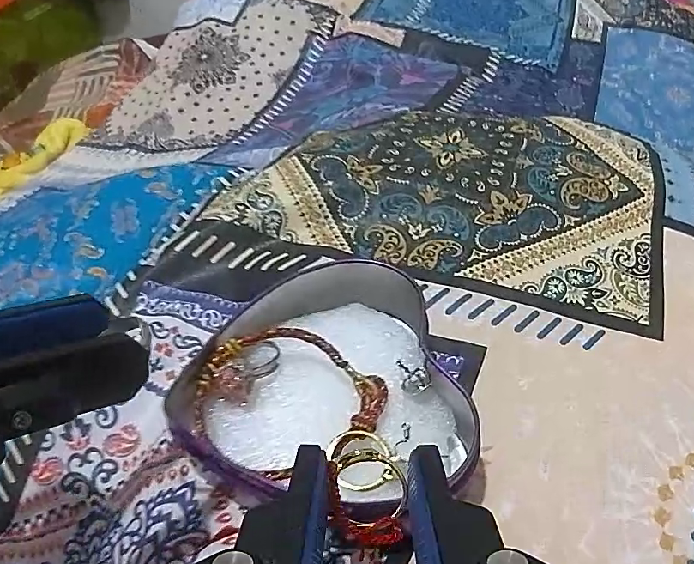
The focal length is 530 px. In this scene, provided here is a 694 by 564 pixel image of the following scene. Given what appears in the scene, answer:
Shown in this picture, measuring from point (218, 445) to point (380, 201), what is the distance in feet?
0.509

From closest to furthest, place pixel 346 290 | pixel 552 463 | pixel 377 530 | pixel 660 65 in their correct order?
pixel 377 530 → pixel 552 463 → pixel 346 290 → pixel 660 65

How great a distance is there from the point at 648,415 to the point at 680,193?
0.147 meters

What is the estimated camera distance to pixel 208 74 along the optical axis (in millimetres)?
562

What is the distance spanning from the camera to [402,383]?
0.595ft

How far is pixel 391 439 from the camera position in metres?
0.165

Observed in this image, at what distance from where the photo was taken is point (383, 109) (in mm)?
363

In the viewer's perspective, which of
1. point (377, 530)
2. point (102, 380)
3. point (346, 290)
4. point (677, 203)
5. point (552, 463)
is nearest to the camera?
point (102, 380)

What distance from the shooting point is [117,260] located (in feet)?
0.972

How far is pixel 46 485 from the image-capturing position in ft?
0.633

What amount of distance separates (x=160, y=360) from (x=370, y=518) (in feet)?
0.427

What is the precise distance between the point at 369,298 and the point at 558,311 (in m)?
0.084

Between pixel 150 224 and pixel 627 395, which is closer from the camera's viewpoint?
pixel 627 395

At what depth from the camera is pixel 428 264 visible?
244 millimetres

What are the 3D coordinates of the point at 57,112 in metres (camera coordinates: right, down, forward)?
(-0.592, -0.361, 0.941)

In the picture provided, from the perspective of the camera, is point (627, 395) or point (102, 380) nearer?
point (102, 380)

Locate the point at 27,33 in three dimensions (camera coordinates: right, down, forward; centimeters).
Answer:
(-96.8, -78.3, 128.2)

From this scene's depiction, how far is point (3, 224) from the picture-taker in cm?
36.4

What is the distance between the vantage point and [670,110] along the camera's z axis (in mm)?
482

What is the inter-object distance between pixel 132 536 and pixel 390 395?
0.349 ft

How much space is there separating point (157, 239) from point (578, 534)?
260mm

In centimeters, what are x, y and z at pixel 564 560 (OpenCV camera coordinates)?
(7.1, 8.9, 14.4)

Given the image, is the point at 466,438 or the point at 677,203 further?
the point at 677,203
